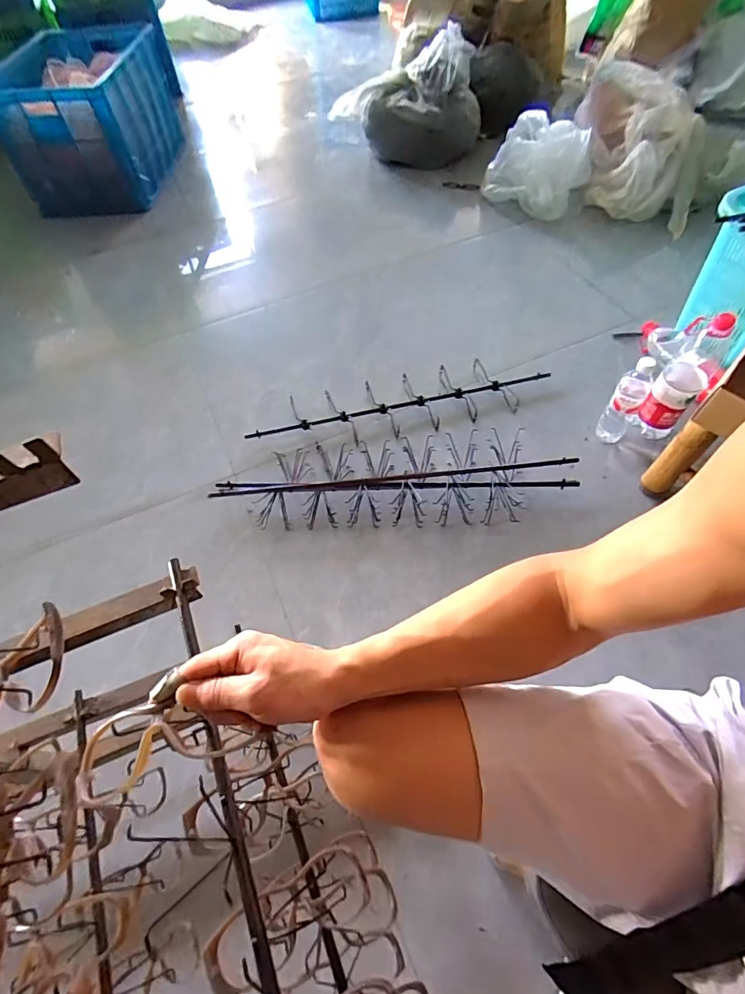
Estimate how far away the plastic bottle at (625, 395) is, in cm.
94.1
